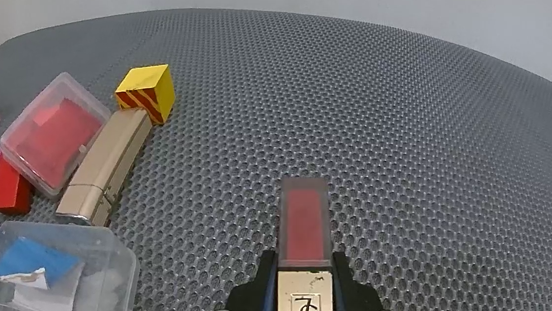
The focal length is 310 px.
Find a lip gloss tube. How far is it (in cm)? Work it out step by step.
Position in the image: (304, 228)
Edges: (277, 274), (332, 274)
Size in the image = 332 - 277 = 55 px
True size ≈ 2.0 cm
Depth = focal length × true size / size in the image = 310 × 2.0 / 55 = 11.3 cm
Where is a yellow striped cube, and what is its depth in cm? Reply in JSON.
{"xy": [147, 92], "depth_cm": 16.7}
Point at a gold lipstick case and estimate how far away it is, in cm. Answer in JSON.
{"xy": [107, 167], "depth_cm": 14.1}
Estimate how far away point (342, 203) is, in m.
0.154
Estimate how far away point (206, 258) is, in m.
0.130
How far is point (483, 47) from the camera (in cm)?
31.9
